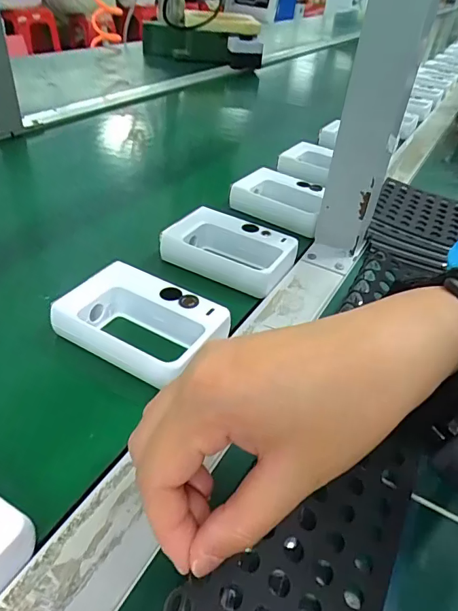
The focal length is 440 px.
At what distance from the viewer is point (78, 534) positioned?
0.188m

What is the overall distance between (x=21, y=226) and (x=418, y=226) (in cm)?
49.3

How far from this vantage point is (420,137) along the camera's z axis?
2.251 feet

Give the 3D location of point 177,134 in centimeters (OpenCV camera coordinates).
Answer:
(-10.6, -34.7, 89.4)

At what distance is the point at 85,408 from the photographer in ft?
0.804

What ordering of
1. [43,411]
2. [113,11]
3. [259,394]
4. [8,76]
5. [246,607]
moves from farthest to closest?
[113,11] → [8,76] → [43,411] → [246,607] → [259,394]

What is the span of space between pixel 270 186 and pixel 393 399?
1.112 feet

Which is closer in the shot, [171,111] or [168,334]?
[168,334]

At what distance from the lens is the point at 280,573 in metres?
0.173

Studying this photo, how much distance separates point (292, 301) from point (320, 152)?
26.2 cm

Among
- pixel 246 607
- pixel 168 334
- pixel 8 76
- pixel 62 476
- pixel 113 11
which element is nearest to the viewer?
pixel 246 607

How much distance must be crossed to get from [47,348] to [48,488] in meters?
0.091

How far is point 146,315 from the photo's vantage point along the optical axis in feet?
0.957

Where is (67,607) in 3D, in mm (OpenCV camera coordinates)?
(-61, 115, 167)

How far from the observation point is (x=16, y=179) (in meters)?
0.551

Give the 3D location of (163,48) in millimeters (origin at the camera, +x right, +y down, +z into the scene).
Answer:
(-127, -495, 849)

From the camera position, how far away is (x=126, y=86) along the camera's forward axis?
778 millimetres

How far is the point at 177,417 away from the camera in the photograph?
14.4 cm

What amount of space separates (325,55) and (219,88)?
0.435 metres

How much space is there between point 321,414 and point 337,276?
0.770ft

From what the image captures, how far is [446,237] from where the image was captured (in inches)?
15.55

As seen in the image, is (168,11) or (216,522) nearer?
(216,522)

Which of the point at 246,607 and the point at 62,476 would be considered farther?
the point at 62,476
